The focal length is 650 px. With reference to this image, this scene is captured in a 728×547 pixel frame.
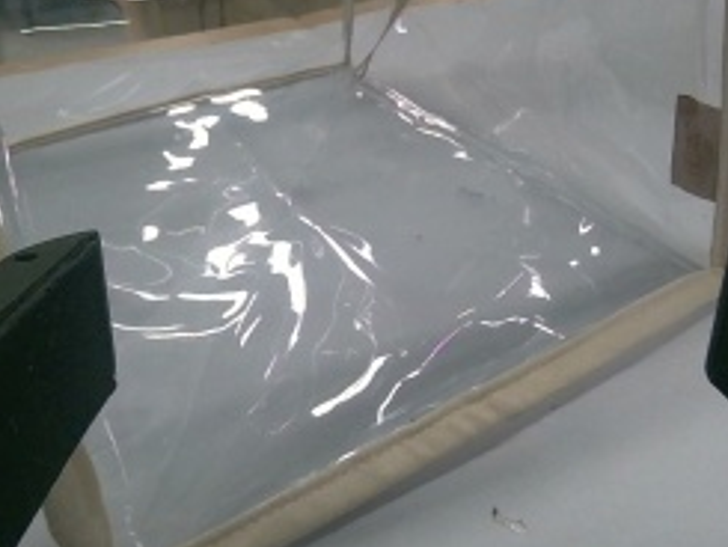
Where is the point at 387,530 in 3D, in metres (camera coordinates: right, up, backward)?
(0.005, -0.056, -0.142)

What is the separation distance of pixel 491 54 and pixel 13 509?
0.39m

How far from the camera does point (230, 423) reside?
0.549ft

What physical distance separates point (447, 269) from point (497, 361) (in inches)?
1.71

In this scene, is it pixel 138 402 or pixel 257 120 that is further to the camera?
pixel 257 120

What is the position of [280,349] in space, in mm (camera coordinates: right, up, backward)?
(-24, -22, -189)

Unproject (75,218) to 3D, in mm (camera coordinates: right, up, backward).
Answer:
(-112, 21, -243)

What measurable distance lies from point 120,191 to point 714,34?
21.8 cm

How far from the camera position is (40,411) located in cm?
7.3

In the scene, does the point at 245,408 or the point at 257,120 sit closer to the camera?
the point at 245,408

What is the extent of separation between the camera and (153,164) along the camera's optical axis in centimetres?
27.8

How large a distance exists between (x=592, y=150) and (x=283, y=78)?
16.9 centimetres

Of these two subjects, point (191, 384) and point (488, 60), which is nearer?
point (191, 384)

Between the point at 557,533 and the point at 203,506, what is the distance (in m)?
0.08

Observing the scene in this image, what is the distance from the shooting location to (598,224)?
24.4 centimetres

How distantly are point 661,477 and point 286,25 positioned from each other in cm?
35.7

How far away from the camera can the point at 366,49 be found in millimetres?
406

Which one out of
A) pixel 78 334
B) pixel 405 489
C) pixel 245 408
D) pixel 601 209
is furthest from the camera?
pixel 601 209

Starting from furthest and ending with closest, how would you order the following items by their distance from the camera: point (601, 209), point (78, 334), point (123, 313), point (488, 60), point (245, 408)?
point (488, 60) > point (601, 209) > point (123, 313) > point (245, 408) > point (78, 334)

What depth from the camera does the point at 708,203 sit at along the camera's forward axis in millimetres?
207

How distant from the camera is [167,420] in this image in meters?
0.17

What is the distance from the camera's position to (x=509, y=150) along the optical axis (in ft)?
0.96

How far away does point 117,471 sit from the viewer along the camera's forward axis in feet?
0.51
